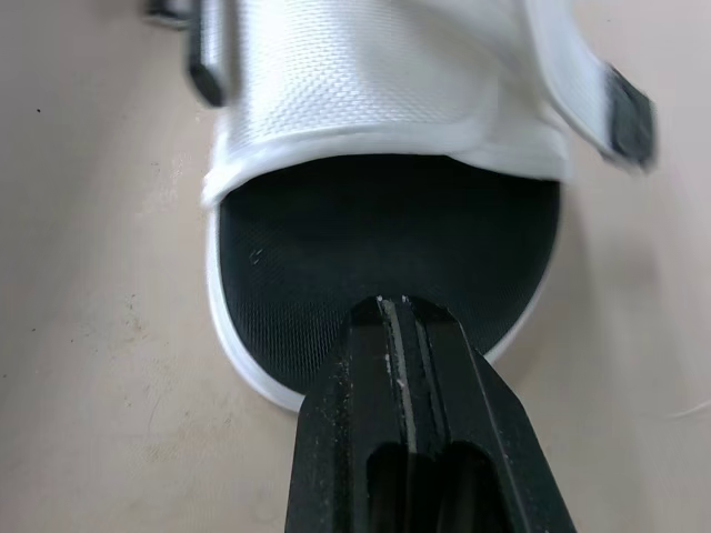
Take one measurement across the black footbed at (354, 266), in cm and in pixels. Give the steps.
Physical size ≈ 9.1 cm
Edges: (224, 295), (556, 223)
Size in the image = sqrt((556 - 224)^2 + (295 - 223)^2) = 340 px
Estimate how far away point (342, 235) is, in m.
0.105
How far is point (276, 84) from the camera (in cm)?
8.7
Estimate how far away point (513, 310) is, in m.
0.113
